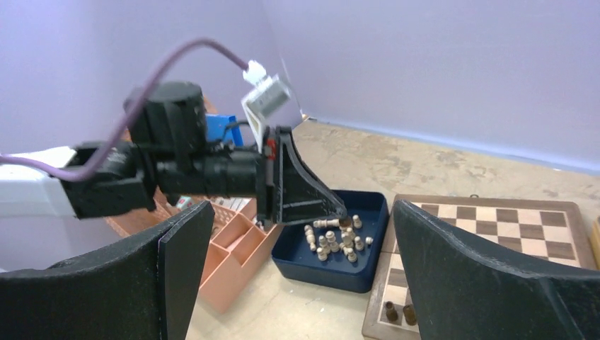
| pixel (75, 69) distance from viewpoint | 60.2 centimeters |
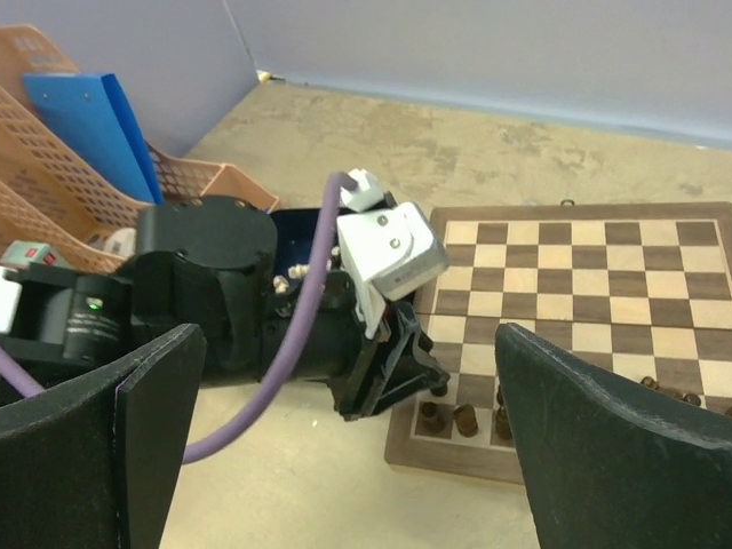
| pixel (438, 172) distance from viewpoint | 63.7 centimeters |
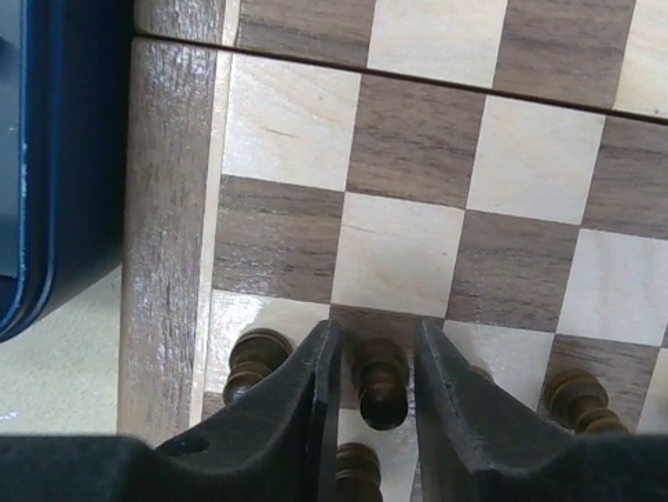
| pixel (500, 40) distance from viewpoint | 14.1 centimeters |
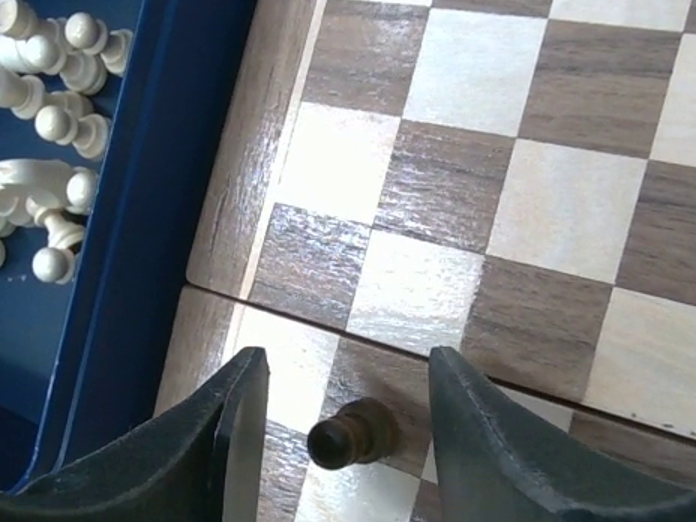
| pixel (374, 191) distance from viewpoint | 17.3 centimeters |
